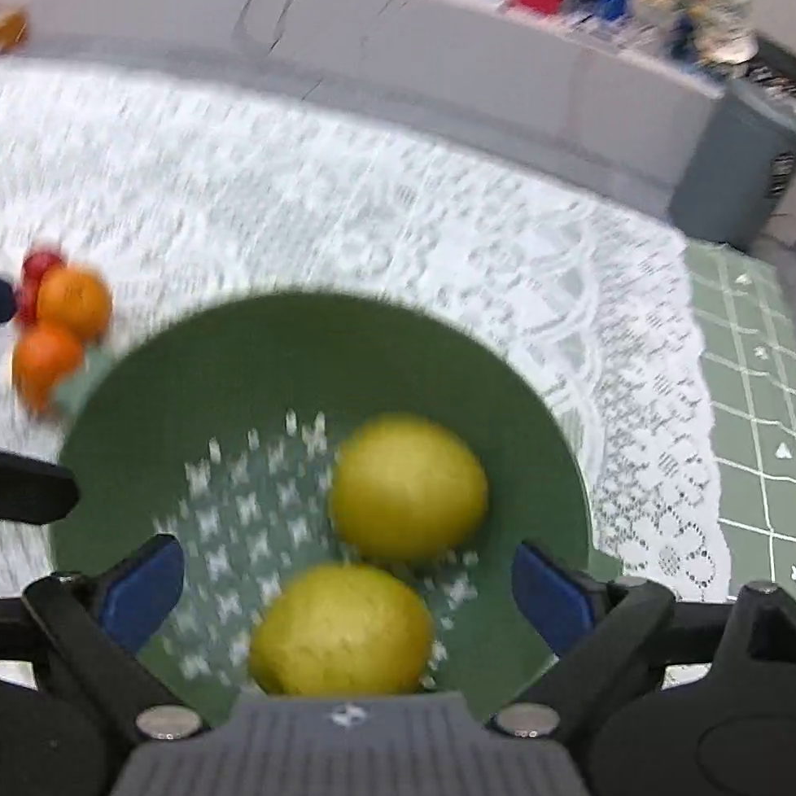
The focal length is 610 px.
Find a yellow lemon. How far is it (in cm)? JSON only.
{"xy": [343, 630], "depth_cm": 19.6}
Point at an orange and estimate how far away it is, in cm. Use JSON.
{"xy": [72, 295], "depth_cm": 31.0}
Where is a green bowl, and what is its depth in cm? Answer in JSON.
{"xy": [207, 439], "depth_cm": 28.6}
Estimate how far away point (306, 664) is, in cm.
19.1
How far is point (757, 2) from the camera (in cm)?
109.9
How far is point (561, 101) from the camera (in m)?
1.331
